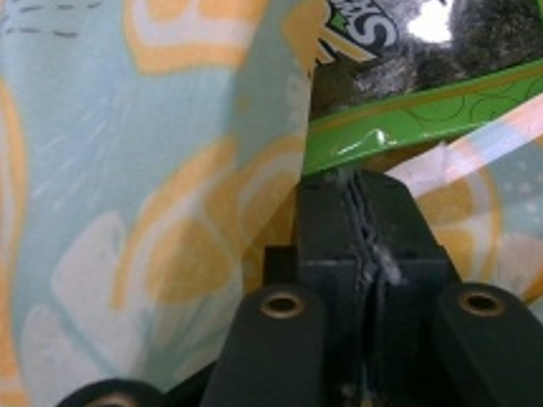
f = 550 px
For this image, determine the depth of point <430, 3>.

I'd estimate 4.5 inches.

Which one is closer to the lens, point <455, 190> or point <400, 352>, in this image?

The nearer one is point <400, 352>.

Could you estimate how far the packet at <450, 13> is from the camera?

About 4.5 inches from the camera.

